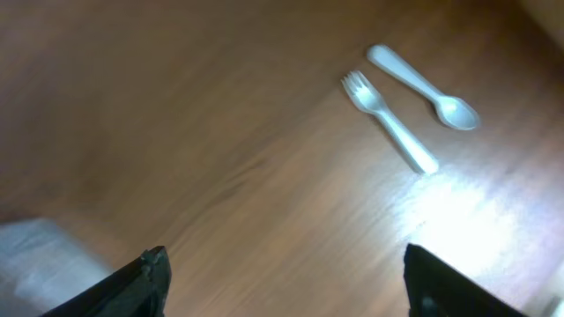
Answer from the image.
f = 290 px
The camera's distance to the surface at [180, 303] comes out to 33.4 centimetres.
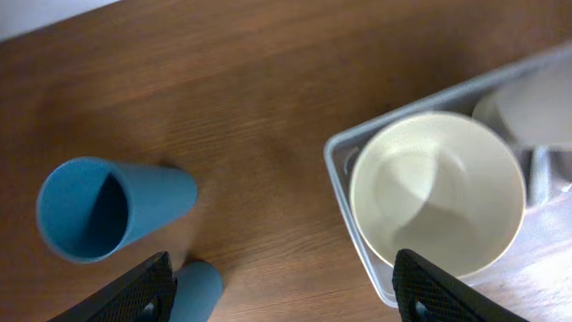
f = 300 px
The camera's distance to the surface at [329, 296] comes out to 40.1 centimetres.
